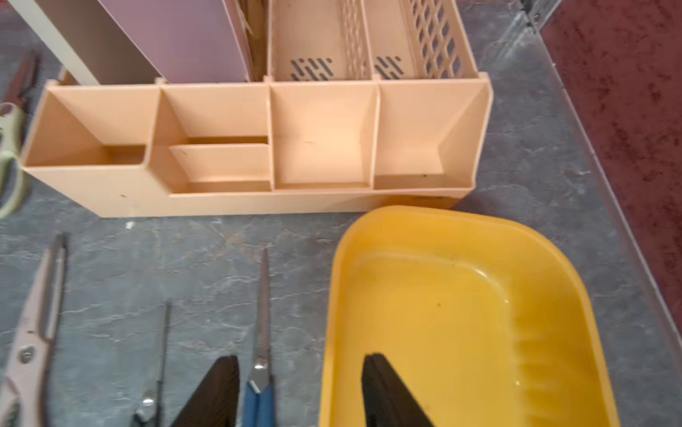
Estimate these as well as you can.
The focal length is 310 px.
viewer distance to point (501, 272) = 11.2 in
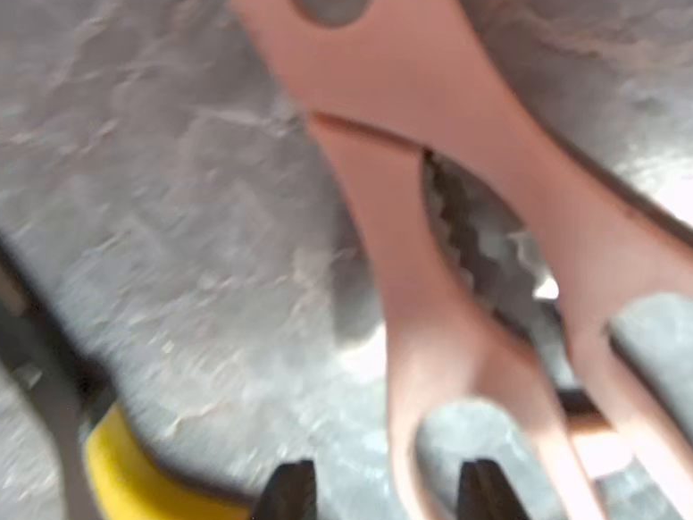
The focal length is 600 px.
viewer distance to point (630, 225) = 3.3 in
